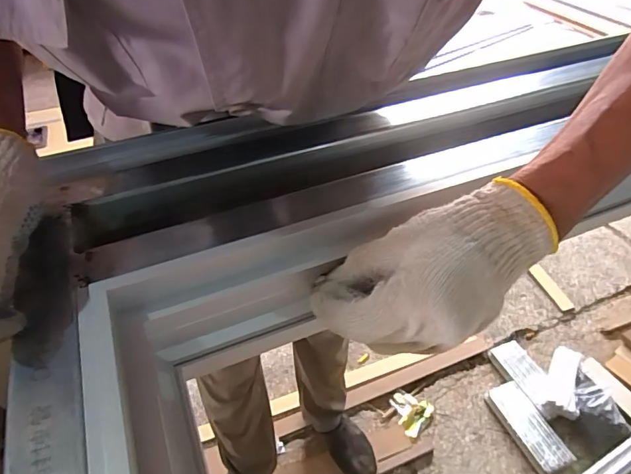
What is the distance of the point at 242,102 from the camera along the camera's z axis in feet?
0.894

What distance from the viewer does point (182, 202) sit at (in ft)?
1.258

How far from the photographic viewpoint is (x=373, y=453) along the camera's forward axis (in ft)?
3.764

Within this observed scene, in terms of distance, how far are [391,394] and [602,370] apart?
0.600 meters

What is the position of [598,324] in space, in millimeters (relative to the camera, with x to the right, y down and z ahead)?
(914, 281, 1483)

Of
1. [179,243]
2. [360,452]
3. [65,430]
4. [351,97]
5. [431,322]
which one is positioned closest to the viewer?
[65,430]

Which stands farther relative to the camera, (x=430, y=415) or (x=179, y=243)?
(x=430, y=415)

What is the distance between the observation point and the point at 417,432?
1197 mm

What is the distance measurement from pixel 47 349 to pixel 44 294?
4.9 cm

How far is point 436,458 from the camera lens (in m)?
1.159

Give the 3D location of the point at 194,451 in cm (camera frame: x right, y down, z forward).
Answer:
(-7.0, 12.3, 25.9)

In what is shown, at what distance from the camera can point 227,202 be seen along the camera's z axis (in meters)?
0.395

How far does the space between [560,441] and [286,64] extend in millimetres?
1275

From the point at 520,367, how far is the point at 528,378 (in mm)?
37

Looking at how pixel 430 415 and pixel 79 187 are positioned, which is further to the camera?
pixel 430 415

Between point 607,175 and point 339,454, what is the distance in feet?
3.320

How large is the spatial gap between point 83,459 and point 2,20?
21.6 cm

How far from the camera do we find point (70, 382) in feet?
0.771

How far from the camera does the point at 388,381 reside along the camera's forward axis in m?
1.312

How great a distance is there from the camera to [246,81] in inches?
10.09

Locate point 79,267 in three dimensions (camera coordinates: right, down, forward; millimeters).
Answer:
(-157, 20, 297)

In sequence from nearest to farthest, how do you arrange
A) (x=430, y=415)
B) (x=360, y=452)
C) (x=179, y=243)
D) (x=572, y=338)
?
(x=179, y=243), (x=360, y=452), (x=430, y=415), (x=572, y=338)

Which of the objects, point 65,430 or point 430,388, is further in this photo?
point 430,388
